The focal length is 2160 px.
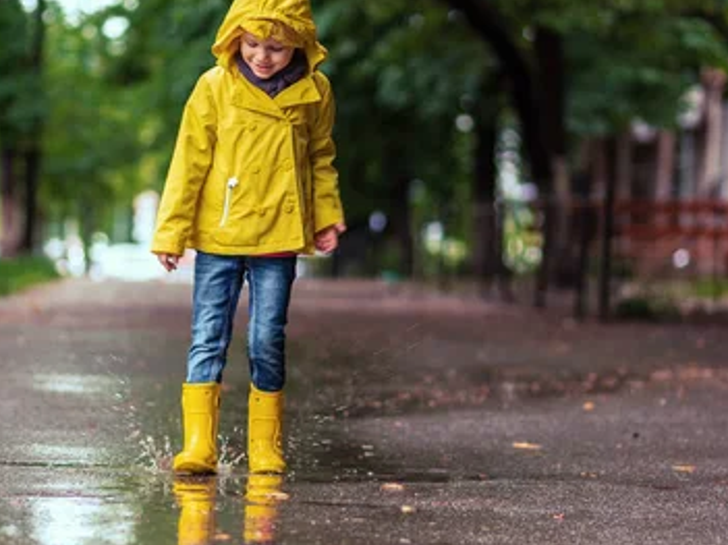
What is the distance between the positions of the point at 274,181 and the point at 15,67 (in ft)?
92.1

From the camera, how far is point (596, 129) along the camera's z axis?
3051 centimetres

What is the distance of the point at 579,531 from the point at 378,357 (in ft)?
26.1

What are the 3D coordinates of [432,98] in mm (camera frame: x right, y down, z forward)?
(980, -2496, 31034)

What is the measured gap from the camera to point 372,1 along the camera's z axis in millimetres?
27574

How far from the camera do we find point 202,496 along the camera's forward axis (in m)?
6.66

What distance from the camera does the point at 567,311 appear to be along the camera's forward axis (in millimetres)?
22302

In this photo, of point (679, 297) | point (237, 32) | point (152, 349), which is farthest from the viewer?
point (679, 297)

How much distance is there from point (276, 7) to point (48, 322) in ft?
35.3

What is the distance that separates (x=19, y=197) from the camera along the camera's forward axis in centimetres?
3879

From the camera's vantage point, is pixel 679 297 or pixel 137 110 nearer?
pixel 679 297

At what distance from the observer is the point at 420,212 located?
3553 centimetres

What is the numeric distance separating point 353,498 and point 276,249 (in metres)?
0.98

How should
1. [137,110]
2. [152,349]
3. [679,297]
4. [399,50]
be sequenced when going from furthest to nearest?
[137,110] → [399,50] → [679,297] → [152,349]

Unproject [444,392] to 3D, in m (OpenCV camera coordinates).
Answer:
(0.42, 0.63, 11.32)

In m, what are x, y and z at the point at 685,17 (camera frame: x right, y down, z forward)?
(4.36, -3.47, 29.55)

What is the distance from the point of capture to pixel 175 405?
10.0 metres

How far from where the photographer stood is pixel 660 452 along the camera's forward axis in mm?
8654

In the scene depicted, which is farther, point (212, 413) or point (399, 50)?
point (399, 50)

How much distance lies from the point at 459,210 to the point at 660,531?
86.6ft

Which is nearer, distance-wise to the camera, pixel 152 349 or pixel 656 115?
pixel 152 349

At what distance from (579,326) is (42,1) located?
666 inches

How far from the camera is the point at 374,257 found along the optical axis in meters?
44.0
